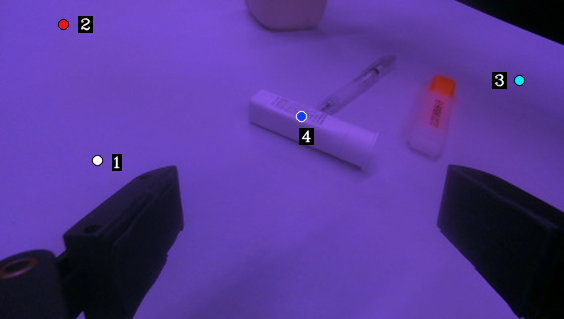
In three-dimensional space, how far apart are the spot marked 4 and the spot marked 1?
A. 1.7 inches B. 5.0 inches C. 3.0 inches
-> B.
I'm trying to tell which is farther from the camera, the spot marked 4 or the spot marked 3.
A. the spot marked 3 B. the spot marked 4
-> A.
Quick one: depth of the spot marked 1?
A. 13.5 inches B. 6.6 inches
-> B.
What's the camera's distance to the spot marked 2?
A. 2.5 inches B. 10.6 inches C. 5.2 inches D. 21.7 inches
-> B.
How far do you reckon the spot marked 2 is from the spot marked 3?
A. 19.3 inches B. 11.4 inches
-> A.
